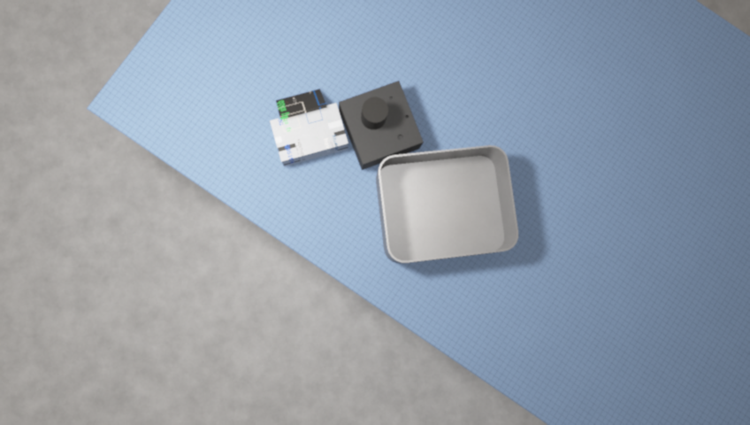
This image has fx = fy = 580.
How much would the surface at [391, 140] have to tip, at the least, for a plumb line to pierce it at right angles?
0 degrees
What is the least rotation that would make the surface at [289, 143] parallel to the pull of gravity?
90 degrees
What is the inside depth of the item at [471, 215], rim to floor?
81 millimeters
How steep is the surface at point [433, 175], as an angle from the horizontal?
0 degrees
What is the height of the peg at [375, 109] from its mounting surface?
53 millimeters
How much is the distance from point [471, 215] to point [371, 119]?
282 millimeters
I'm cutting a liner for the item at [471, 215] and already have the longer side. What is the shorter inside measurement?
192 millimeters
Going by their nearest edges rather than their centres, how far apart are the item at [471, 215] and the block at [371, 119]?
6 millimeters
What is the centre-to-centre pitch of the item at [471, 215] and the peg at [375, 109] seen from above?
214 millimeters
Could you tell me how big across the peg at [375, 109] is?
47 millimeters
